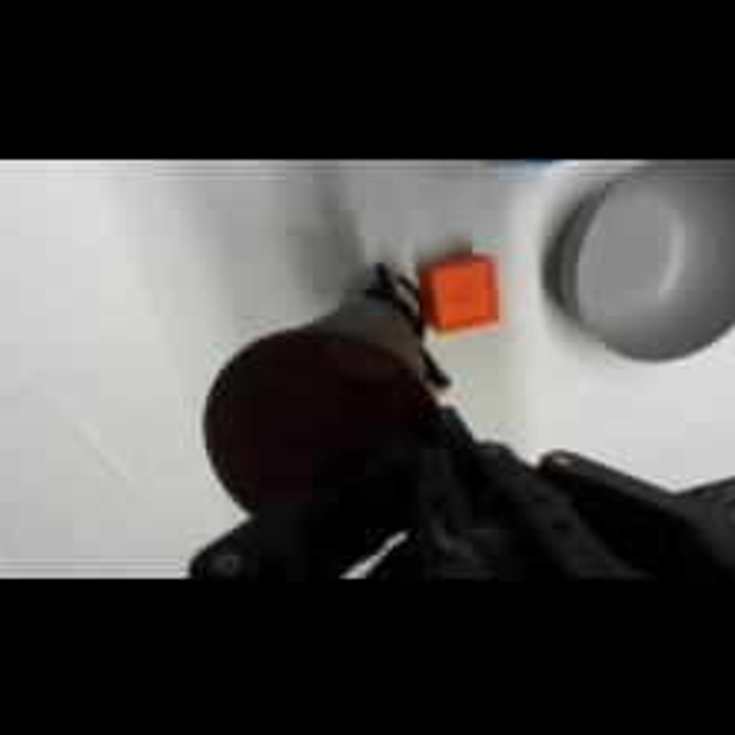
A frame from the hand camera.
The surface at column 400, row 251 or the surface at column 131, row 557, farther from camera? surface at column 131, row 557
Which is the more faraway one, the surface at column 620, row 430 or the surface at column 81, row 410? surface at column 620, row 430
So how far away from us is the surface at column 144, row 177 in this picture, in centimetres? 32.8
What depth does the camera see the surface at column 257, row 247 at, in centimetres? 35.2
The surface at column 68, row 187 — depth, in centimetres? 32.5
